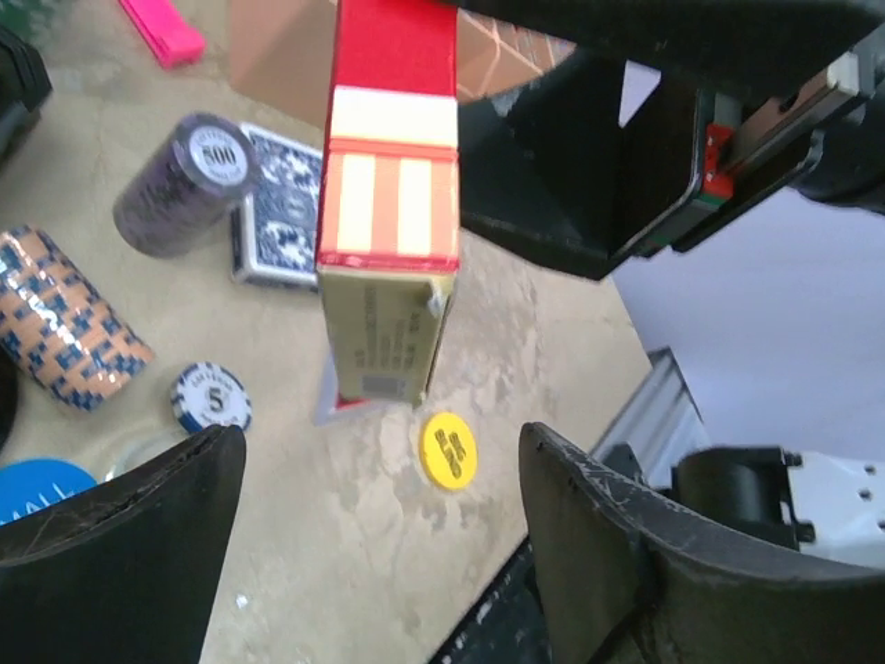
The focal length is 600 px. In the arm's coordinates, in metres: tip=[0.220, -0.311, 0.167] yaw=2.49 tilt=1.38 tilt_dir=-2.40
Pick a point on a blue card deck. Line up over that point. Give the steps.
Blue card deck: at (273, 224)
Where the gripper would land: (142, 521)
Error right in the image ≈ 0.029 m
Error up in the image ≈ 0.157 m
Image right, in the arm's axes = (cos(yaw), sin(yaw)) = (cos(2.49), sin(2.49)) = (-0.795, 0.606)
Image up, in the arm's axes = (-sin(yaw), cos(yaw)) = (-0.606, -0.795)
Move = error right × image right + error up × image up = 0.029 × (-0.795, 0.606) + 0.157 × (-0.606, -0.795) = (-0.118, -0.107) m
Target = tip + move = (0.220, -0.311) + (-0.118, -0.107) = (0.102, -0.418) m
Length of the move = √((-0.118)² + (-0.107)²) = 0.159 m
Lined up already (within 0.02 m)? 0.159 ≥ 0.02, so no
